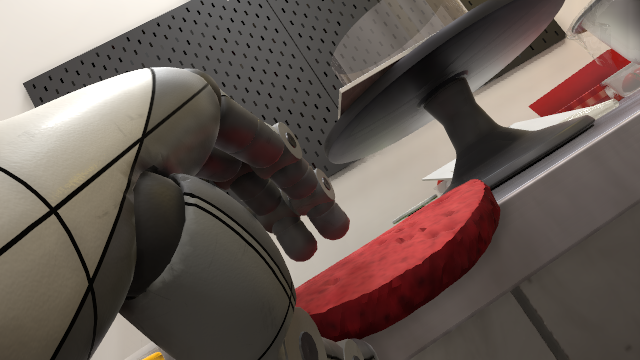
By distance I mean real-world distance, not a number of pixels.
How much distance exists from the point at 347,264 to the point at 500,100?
1036 mm

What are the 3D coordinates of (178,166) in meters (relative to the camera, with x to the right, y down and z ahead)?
(-0.030, -0.003, 0.099)

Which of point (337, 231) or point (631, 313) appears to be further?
point (631, 313)

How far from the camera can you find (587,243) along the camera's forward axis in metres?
0.30

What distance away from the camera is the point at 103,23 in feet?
3.72

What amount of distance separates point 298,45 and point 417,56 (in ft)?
2.61

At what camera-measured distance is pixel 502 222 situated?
0.23 metres

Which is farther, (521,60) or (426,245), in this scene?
(521,60)

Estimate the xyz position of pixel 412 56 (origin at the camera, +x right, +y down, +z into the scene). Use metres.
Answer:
(0.075, -0.101, 0.375)

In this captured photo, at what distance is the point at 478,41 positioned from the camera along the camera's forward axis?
1.366 ft

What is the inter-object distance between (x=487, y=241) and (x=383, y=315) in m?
0.06

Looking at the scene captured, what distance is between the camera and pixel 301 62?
111.4cm

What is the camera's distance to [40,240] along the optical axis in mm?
60

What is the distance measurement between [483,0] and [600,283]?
105.0 cm

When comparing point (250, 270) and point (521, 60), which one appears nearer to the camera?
point (250, 270)

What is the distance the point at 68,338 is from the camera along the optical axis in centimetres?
6.2

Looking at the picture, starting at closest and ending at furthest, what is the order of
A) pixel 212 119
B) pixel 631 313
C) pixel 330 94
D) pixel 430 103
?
pixel 212 119 < pixel 631 313 < pixel 430 103 < pixel 330 94

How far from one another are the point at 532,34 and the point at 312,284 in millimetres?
445

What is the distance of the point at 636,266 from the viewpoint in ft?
0.97

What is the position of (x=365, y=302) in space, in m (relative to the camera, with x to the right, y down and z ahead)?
(0.017, 0.045, 0.169)

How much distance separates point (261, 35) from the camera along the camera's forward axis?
1.13 metres

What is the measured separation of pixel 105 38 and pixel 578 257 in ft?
3.76

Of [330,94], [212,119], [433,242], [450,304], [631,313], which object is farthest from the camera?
[330,94]
